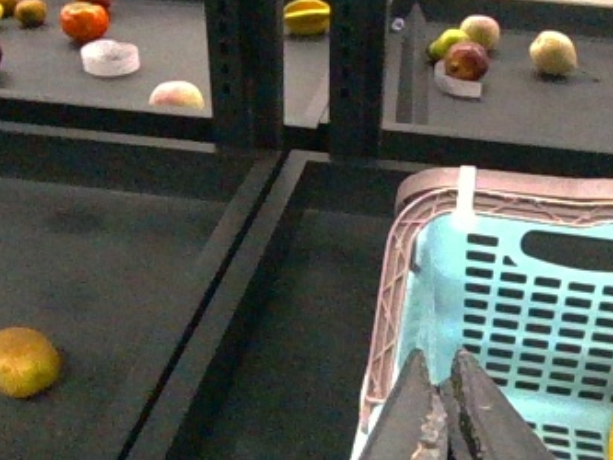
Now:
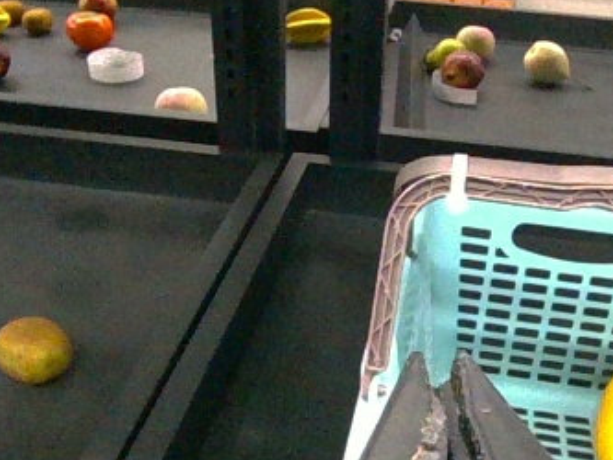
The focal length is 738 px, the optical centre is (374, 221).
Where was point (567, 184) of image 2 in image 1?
[584, 200]
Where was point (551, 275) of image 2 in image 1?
[561, 284]
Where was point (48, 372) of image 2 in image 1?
[35, 385]
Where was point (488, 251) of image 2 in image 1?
[495, 259]
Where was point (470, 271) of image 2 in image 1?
[476, 279]
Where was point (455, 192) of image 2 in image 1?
[462, 208]
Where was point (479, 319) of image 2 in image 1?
[486, 329]
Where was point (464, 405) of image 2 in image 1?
on the gripper
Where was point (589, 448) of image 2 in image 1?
out of view
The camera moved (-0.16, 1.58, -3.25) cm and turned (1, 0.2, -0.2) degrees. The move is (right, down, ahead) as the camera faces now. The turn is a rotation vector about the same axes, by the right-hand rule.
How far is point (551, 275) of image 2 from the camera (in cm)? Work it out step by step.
Match in image 1: (561, 284)
Lens distortion: small
Without the rotation = (561, 284) rotated by (-1, -0.2, 0.2) degrees = (558, 298)
Disparity in y = 298 − 275 = 23 px
Pixels from centre = 298 − 221 = 77 px
Depth = (focal length × move down − pixels from centre × move ahead) / disparity = (738 × 1.58 − 77 × (-3.25)) / 23 = (1166.04 − (-250.25)) / 23 = 1416.29 / 23 = 61.6 cm
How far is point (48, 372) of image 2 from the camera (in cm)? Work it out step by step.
Match in image 1: (35, 385)
Lens distortion: small
Without the rotation = (35, 385) rotated by (-1, -0.2, 0.2) degrees = (30, 398)
Disparity in y = 398 − 372 = 26 px
Pixels from centre = 398 − 221 = 177 px
Depth = (focal length × move down − pixels from centre × move ahead) / disparity = (738 × 1.58 − 177 × (-3.25)) / 26 = (1166.04 − (-575.25)) / 26 = 1741.29 / 26 = 67.0 cm
